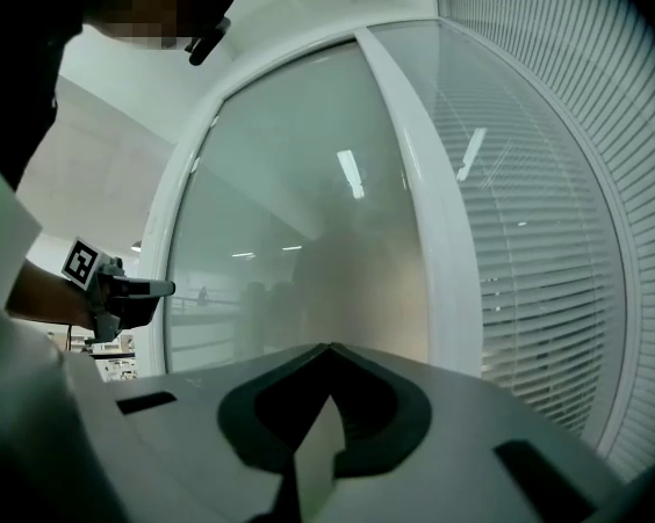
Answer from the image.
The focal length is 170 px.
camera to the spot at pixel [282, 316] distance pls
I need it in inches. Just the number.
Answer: 13.8
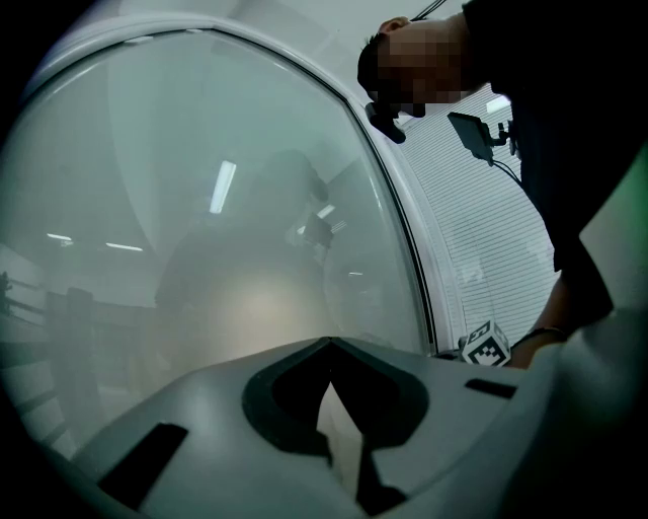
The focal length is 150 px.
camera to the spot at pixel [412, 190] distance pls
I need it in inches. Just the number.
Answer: 17.3
